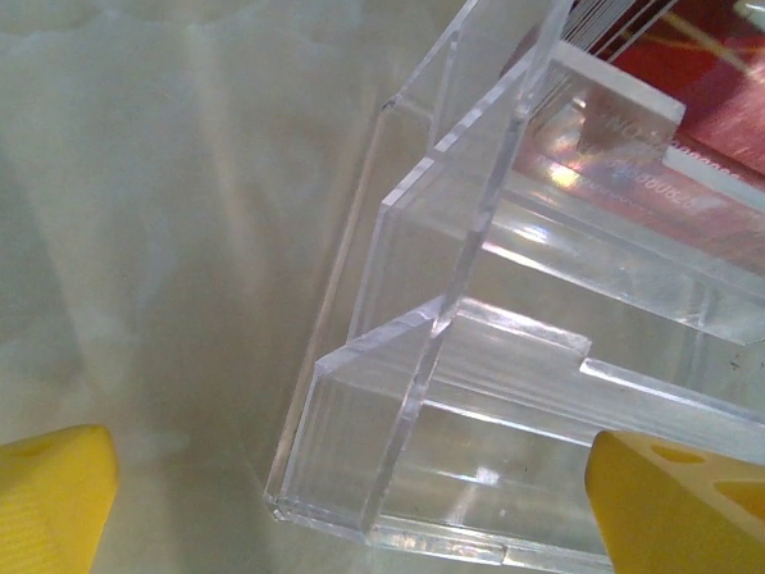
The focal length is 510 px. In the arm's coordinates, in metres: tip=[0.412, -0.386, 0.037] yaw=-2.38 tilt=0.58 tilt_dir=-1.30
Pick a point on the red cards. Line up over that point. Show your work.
Red cards: pixel (715, 37)
Where the gripper would land: (326, 431)
Offset right in the picture: about 0.032 m
Offset up in the picture: about 0.061 m
Picture right, in the arm's axes = (cos(yaw), sin(yaw)) = (cos(-2.38), sin(-2.38)) = (-0.724, -0.690)
Picture up, in the arm's axes = (-sin(yaw), cos(yaw)) = (0.690, -0.724)
Move = offset right * picture right + offset up * picture up = 0.032 * (-0.724, -0.690) + 0.061 * (0.690, -0.724) = (0.019, -0.066) m
Goal = tip + move = (0.412, -0.386) + (0.019, -0.066) = (0.431, -0.452) m
Length of the move = sqrt(0.019^2 + (-0.066)^2) = 0.069 m
Lined up to begin with (within 0.02 m)? 0.069 >= 0.02, so no
